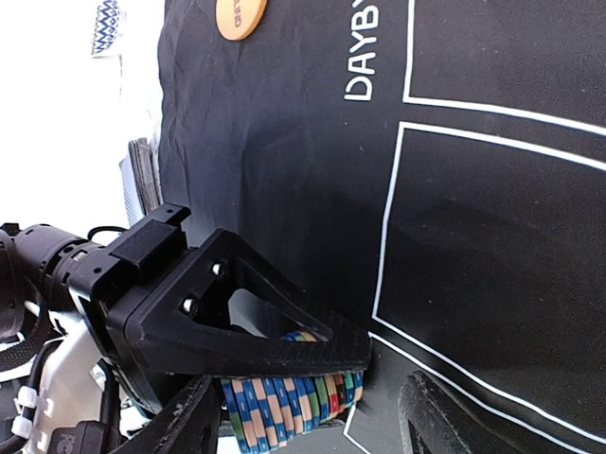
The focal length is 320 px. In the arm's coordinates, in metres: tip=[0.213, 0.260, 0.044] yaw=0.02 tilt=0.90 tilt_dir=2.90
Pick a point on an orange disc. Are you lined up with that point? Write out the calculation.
Orange disc: at (239, 16)
Where the gripper would land if it went straight down: (332, 377)
Error right in the image ~ -0.086 m
Error up in the image ~ 0.146 m
Image right, in the arm's axes = (cos(yaw), sin(yaw)) = (cos(0.02), sin(0.02)) = (1.000, 0.020)
Image up, in the arm's axes = (-sin(yaw), cos(yaw)) = (-0.020, 1.000)
Move = error right * image right + error up * image up = -0.086 * (1.000, 0.020) + 0.146 * (-0.020, 1.000) = (-0.089, 0.144) m
Target = tip + move = (0.213, 0.260) + (-0.089, 0.144) = (0.124, 0.404) m
Distance to move = sqrt((-0.089)**2 + 0.144**2) = 0.169 m
Lined up (within 0.02 m)? 0.169 >= 0.02, so no
